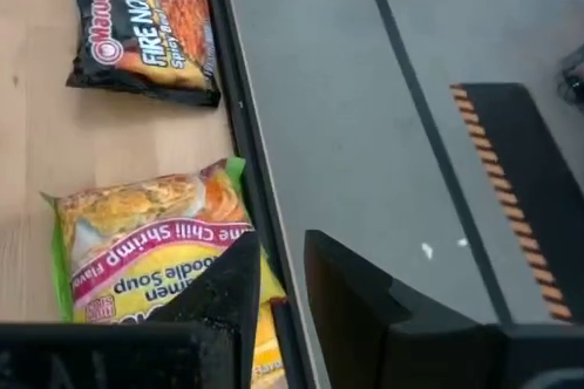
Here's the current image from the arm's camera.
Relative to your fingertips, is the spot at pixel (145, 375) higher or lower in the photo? lower
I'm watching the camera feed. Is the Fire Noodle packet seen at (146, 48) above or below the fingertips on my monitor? above
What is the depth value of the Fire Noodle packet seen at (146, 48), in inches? 11.8 inches
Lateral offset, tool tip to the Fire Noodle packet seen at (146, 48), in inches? left by 3.4 inches
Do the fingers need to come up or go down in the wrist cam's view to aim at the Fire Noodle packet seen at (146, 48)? up
